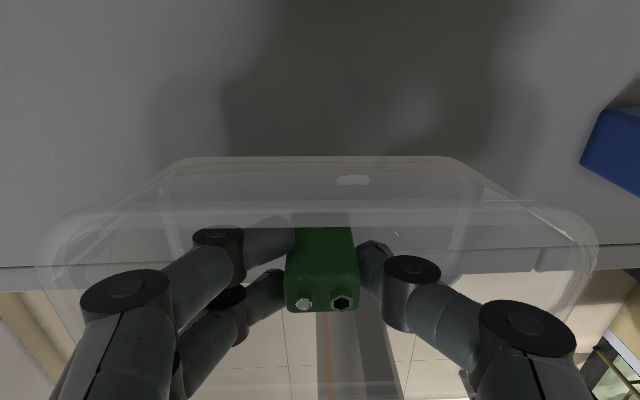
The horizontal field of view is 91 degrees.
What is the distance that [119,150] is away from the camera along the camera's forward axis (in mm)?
133

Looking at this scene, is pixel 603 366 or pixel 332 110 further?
pixel 603 366

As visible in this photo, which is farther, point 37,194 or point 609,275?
point 609,275

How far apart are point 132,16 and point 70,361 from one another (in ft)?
0.351

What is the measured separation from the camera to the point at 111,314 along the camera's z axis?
6.4cm

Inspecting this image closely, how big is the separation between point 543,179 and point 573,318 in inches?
68.47

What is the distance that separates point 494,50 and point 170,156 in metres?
0.135

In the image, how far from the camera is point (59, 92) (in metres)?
0.120

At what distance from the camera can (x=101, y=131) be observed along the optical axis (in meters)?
0.128

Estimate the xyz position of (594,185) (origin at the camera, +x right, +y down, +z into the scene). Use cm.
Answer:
(12.9, -0.7, 14.9)

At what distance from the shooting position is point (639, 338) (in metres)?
1.327

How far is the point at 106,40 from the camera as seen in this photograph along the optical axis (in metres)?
0.112

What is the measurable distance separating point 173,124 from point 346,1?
0.080 m

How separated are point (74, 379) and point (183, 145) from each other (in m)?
0.098

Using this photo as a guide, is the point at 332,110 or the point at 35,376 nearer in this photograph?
the point at 332,110

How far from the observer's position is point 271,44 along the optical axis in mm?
115

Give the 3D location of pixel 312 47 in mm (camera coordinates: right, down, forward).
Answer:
(-3, -56, 116)

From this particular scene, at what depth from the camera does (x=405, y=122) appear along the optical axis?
131mm

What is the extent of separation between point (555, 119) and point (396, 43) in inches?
3.00

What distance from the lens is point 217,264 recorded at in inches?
3.57

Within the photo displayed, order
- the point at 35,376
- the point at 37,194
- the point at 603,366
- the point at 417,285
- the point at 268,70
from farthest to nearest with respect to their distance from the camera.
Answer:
the point at 603,366 → the point at 35,376 → the point at 37,194 → the point at 268,70 → the point at 417,285

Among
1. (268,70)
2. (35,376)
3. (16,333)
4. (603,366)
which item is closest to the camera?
(268,70)

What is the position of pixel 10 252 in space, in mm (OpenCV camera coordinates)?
(-154, 26, 157)
